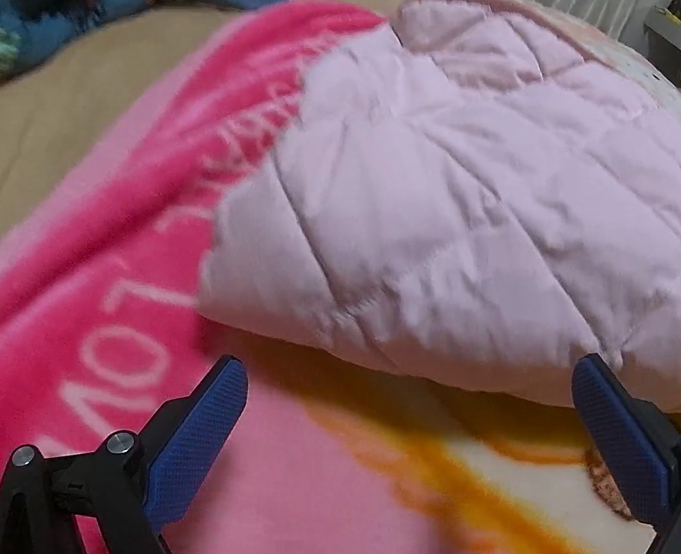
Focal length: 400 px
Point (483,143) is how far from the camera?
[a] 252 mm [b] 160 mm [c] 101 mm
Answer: [b]
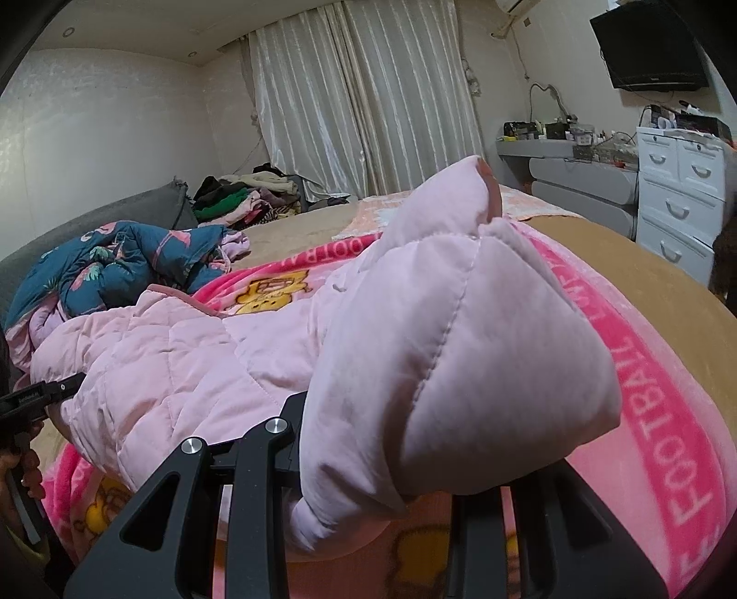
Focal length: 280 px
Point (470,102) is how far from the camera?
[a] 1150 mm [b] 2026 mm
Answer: [b]
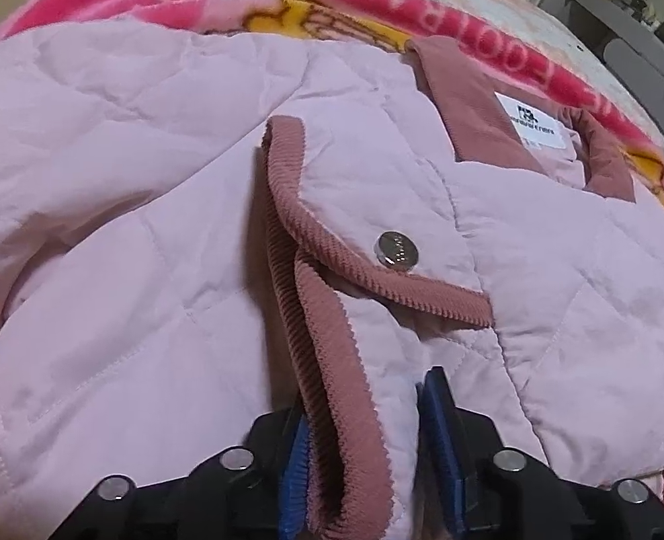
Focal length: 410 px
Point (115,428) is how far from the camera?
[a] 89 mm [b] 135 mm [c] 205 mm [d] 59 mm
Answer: [a]
